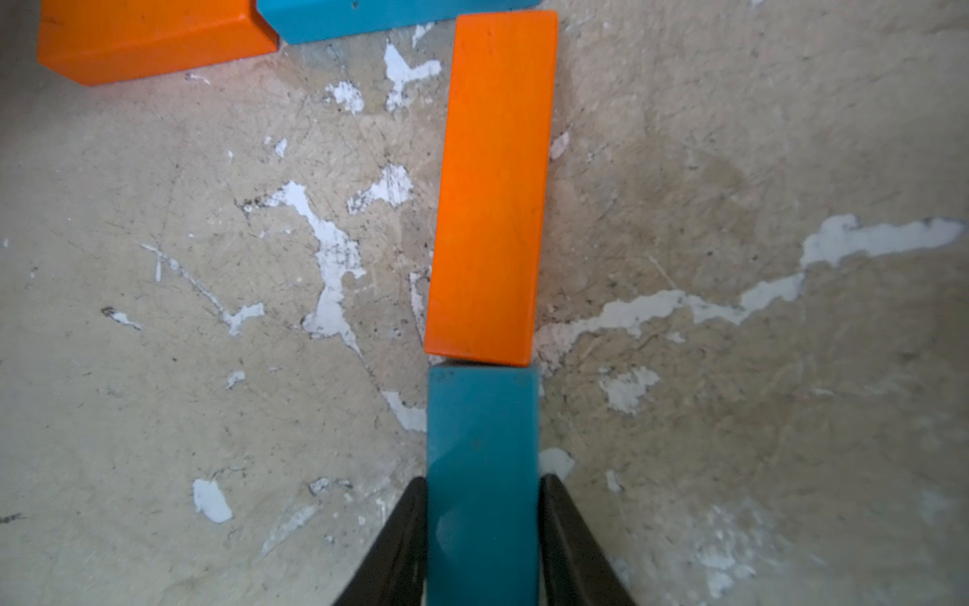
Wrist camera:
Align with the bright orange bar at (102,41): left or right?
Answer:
Should be left.
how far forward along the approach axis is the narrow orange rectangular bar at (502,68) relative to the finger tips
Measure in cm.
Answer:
Estimated 4.7 cm.
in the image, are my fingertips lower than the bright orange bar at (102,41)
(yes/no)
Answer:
Yes.
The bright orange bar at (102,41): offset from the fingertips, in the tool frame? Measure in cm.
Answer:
In the end effector's frame, the offset from the fingertips to the bright orange bar at (102,41) is 13.4 cm to the left, 11.1 cm up and 8.1 cm forward.
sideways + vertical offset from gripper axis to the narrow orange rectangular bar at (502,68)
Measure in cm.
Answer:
Move 0.5 cm to the right and 10.0 cm up.
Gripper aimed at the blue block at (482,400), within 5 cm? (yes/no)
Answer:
Yes.
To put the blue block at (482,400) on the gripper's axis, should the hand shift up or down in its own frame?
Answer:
In the gripper's frame, pointing straight at the blue block at (482,400) requires the gripper to move up.
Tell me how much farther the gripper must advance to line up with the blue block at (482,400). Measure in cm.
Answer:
Estimated 0.6 cm.
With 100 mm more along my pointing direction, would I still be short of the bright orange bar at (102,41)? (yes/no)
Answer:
No.
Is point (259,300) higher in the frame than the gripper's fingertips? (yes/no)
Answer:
Yes.
